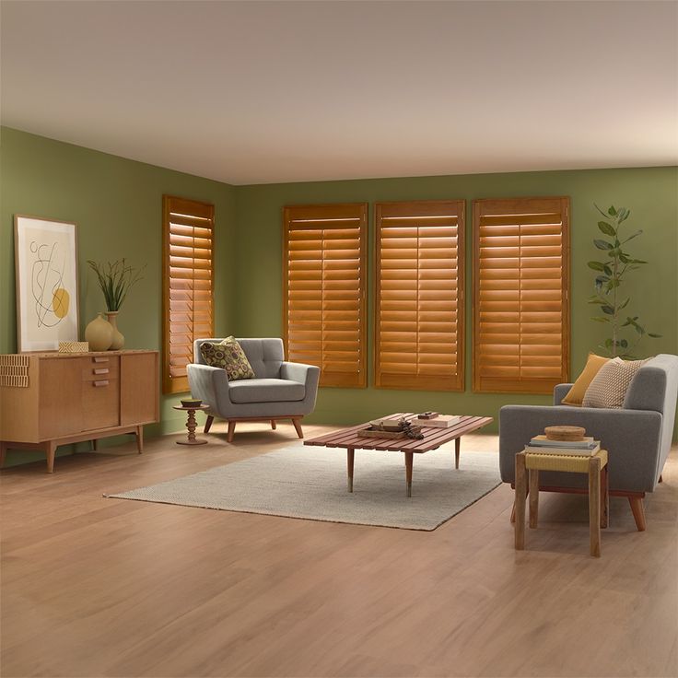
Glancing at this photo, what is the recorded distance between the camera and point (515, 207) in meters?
8.45

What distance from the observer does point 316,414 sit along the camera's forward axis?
920 cm

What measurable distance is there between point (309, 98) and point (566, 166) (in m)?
3.37

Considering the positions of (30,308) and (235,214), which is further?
(235,214)

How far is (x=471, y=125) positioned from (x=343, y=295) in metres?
2.99

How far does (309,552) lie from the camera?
13.5ft

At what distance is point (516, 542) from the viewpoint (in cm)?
416

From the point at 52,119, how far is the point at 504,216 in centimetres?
426

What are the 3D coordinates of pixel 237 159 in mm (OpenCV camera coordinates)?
(-905, -1592, 7895)

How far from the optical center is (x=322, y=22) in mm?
4113

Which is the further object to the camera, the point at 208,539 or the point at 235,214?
the point at 235,214

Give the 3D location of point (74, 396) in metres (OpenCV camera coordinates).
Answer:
(-1.89, 0.41, 6.32)

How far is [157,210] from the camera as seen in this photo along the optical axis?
26.7ft

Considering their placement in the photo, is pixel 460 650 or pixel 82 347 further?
pixel 82 347

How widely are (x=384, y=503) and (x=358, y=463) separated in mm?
1365

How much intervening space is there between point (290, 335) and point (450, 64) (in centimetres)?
479

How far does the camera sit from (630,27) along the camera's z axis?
164 inches

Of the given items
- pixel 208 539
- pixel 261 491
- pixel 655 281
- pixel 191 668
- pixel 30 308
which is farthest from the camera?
pixel 655 281

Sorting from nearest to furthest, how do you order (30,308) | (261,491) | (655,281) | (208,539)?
(208,539), (261,491), (30,308), (655,281)

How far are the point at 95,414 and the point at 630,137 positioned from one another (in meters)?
4.54

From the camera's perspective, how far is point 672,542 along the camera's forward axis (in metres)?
4.32

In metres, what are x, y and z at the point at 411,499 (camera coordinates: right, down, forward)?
(0.43, 0.95, 5.25)

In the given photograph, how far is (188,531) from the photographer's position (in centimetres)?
450
